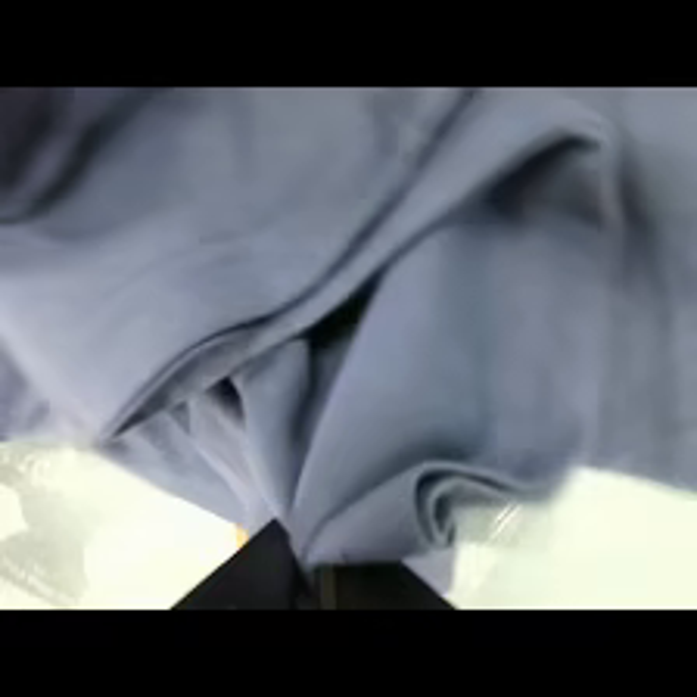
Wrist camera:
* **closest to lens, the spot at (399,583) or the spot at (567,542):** the spot at (399,583)
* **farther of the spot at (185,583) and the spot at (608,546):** the spot at (185,583)
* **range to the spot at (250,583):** 14.1 centimeters
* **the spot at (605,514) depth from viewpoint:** 19.7 centimeters
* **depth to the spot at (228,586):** 13.9 centimeters
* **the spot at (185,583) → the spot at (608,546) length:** 23.9 centimeters
